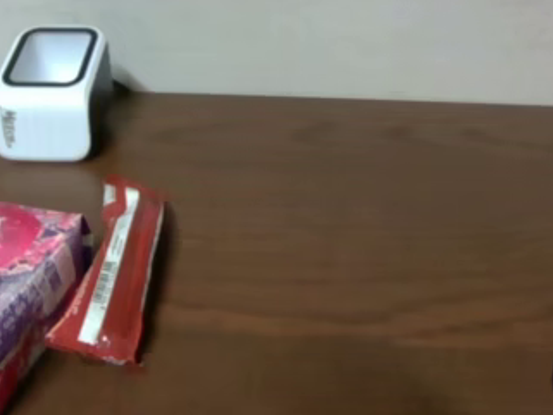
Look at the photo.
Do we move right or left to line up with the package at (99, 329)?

Left

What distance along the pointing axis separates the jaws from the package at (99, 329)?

6.2 inches

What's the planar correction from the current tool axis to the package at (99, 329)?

Left: 3.3 inches, down: 4.7 inches

